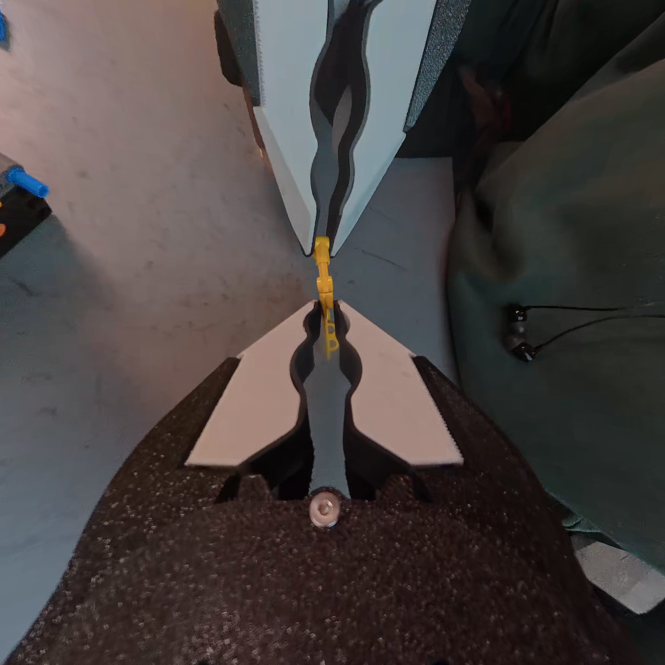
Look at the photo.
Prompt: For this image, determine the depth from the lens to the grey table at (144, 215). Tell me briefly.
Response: Around 133 millimetres.

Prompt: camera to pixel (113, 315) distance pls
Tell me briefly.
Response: 121 millimetres.

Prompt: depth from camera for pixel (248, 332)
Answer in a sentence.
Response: The depth is 149 millimetres.

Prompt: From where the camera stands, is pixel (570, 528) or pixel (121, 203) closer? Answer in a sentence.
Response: Pixel (121, 203) is nearer the lens.

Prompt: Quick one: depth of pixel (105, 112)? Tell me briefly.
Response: 132 millimetres or so.

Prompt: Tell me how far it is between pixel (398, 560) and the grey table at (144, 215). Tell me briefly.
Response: ~163 millimetres

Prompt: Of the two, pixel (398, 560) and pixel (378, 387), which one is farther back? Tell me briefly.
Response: Pixel (378, 387), by depth.

